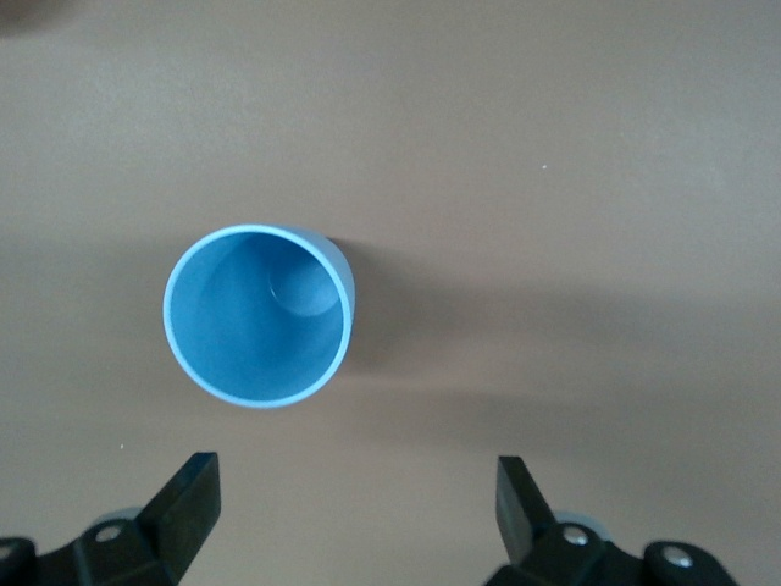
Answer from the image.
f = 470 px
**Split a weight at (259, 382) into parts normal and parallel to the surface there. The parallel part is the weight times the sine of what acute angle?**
87°

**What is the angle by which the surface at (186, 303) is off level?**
86°

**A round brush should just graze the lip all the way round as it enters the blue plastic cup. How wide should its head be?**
2.9 in

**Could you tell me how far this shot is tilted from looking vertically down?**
12°

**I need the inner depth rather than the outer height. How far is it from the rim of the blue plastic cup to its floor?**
4.0 in

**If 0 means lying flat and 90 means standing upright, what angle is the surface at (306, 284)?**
2°

